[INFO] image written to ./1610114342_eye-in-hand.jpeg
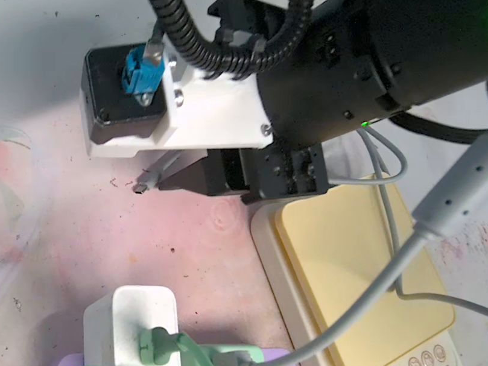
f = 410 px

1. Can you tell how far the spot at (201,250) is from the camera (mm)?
302
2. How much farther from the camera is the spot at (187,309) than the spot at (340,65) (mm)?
90
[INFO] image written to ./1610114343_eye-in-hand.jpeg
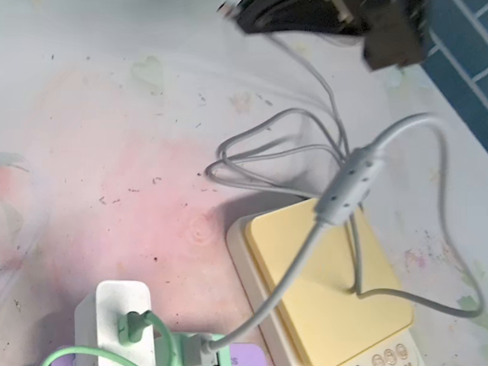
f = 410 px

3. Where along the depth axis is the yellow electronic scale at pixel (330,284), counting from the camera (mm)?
363
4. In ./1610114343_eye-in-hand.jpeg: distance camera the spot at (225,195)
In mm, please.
388
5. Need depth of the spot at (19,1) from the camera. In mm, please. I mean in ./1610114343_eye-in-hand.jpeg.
353
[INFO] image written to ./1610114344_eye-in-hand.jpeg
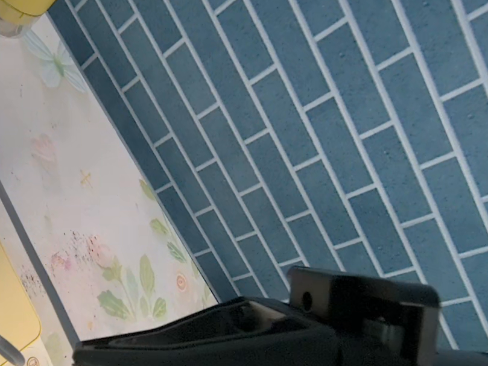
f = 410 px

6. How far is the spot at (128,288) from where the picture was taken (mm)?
470
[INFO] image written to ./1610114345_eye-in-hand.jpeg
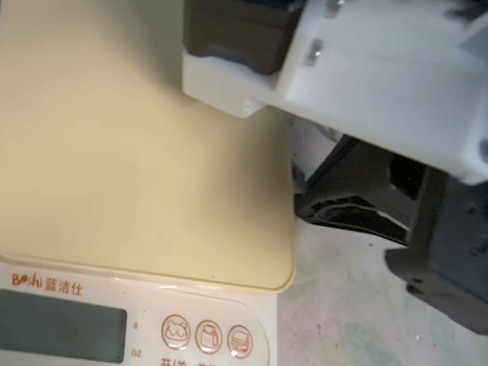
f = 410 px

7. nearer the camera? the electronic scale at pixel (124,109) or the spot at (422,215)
spot at (422,215)
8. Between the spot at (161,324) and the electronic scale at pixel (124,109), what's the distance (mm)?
78
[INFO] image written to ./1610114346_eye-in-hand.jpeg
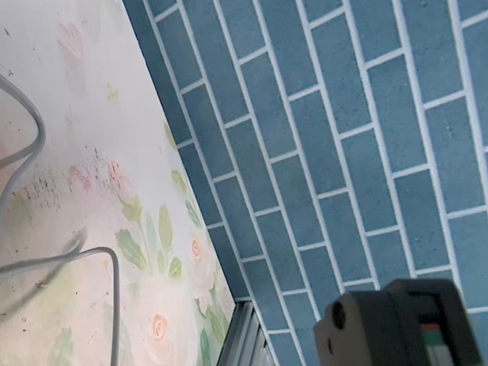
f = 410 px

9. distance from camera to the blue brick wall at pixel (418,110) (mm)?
554
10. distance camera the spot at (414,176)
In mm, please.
577
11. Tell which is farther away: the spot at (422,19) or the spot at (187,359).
spot at (422,19)
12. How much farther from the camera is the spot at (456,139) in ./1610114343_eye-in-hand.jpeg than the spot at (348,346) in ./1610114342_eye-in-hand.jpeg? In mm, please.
331
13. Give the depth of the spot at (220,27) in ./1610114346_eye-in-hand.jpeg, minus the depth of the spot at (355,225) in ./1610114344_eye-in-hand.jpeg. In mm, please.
-98
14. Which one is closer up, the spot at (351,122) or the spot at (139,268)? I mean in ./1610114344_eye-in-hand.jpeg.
spot at (139,268)
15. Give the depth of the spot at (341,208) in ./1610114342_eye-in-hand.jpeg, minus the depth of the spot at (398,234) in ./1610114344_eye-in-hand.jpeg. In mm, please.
-291
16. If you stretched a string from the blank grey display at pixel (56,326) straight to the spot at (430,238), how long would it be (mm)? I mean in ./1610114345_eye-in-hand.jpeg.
109
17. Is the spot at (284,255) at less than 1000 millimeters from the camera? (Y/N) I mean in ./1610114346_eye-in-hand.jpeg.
Y
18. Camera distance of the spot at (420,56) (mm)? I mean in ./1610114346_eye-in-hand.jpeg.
537
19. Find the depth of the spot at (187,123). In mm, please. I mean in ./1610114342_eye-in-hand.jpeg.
182
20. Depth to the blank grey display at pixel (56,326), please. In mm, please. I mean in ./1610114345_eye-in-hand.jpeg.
117
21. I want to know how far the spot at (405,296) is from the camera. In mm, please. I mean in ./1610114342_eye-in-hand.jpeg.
345
